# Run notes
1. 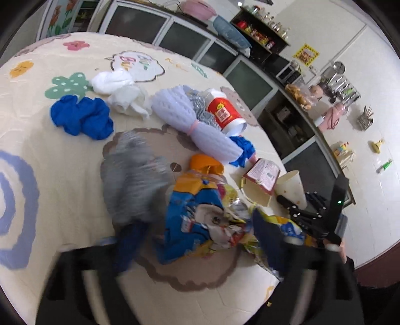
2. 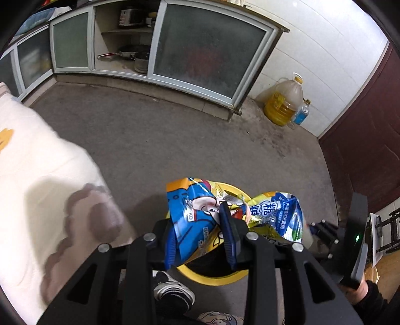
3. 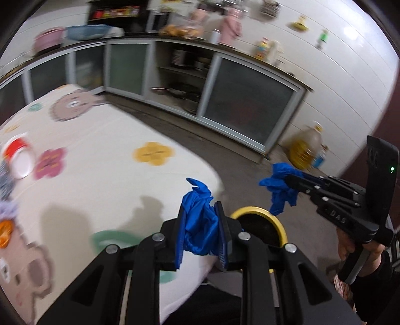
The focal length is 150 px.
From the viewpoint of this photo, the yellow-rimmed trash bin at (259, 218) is 58 centimeters away.
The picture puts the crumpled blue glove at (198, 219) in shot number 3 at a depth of 10 centimeters.
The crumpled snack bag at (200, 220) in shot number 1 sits 10 centimeters from the camera.
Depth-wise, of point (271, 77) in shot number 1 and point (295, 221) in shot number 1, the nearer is point (295, 221) in shot number 1.
